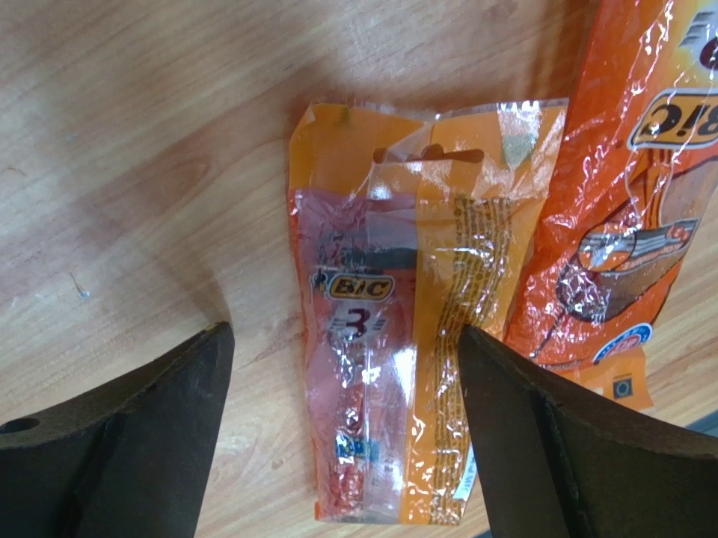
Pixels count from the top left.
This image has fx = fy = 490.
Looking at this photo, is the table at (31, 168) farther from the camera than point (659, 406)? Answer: No
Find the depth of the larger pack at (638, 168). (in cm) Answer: About 13.1 centimetres
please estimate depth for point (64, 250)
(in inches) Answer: About 4.9 inches
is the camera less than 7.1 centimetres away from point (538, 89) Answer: No
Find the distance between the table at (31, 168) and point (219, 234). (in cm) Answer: About 4.6 centimetres
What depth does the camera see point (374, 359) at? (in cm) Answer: About 14.4 centimetres
